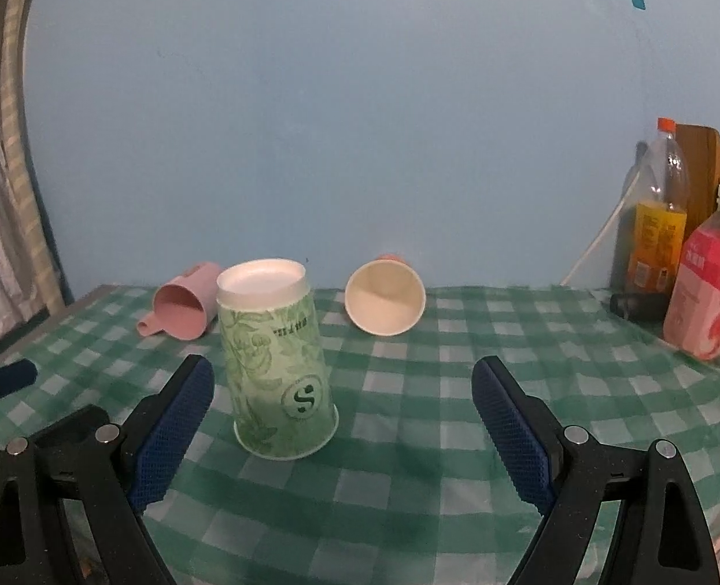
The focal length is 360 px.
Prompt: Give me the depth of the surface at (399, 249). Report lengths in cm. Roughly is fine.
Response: 48 centimeters

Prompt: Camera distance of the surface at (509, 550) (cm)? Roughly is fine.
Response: 16 centimeters

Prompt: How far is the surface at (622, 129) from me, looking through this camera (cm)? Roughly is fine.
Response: 37 centimeters

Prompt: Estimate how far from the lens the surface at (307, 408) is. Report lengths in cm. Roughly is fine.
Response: 23 centimeters

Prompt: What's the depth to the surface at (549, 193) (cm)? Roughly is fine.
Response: 43 centimeters

